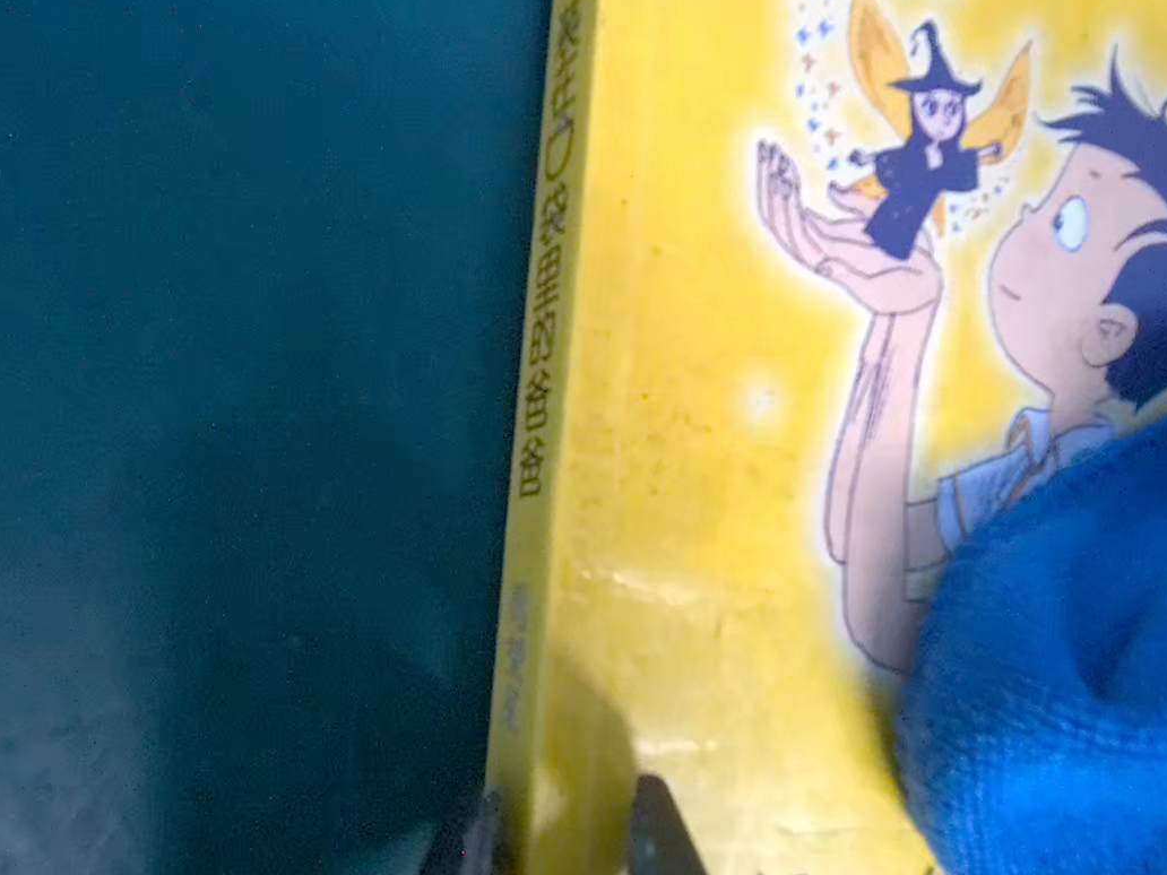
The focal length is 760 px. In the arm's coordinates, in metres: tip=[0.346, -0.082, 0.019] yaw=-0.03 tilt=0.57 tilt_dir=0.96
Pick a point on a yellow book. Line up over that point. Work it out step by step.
Yellow book: at (725, 330)
Where the gripper would land: (571, 756)
Error right in the image ~ 0.017 m
Error up in the image ~ 0.051 m
Image right, in the arm's axes = (cos(yaw), sin(yaw)) = (cos(-0.03), sin(-0.03)) = (1.000, -0.030)
Image up, in the arm's axes = (-sin(yaw), cos(yaw)) = (0.030, 1.000)
Move = error right * image right + error up * image up = 0.017 * (1.000, -0.030) + 0.051 * (0.030, 1.000) = (0.019, 0.050) m
Target = tip + move = (0.346, -0.082) + (0.019, 0.050) = (0.365, -0.032) m
Length of the move = sqrt(0.019**2 + 0.050**2) = 0.053 m
Lined up to begin with (within 0.02 m)? 0.053 >= 0.02, so no
